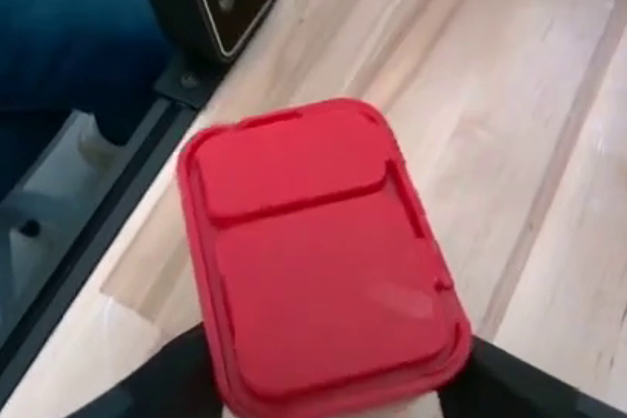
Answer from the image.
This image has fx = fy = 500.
The distance from the fingertips to the lid near <340, 335> is 27 millimeters.
